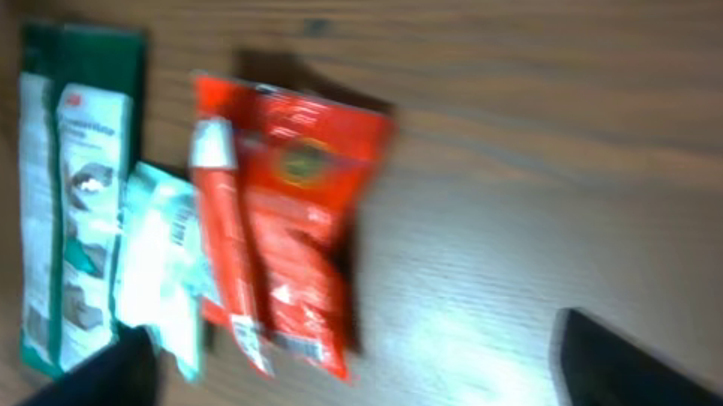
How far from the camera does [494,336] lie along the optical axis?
261 millimetres

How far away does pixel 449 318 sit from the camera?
0.269m

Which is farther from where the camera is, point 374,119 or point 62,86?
point 62,86

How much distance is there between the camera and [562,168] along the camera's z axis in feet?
0.758

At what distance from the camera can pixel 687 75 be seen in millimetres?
204

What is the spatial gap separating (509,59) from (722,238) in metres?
0.120

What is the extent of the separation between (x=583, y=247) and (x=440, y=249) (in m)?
0.069

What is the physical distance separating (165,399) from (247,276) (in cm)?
18.6

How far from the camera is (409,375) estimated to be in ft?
0.939

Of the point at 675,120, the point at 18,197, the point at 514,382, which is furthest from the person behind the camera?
the point at 18,197

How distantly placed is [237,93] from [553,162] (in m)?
0.169

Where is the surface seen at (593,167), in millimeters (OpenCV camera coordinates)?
(107, -17, 225)

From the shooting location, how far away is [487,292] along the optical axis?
0.845 ft

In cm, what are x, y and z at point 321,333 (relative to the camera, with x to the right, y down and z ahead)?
(-2.2, 7.1, 27.0)

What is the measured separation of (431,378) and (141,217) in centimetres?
21.0

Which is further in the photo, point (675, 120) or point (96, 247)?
point (96, 247)

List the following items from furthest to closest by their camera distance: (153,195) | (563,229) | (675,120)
(153,195)
(563,229)
(675,120)

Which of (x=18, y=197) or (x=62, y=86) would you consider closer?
(x=62, y=86)

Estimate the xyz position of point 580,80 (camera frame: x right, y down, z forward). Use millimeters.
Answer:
(99, -56, 220)

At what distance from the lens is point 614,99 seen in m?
0.216

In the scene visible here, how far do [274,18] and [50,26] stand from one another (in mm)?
200

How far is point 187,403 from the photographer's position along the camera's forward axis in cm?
36.9

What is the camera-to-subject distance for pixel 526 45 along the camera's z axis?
0.742 ft
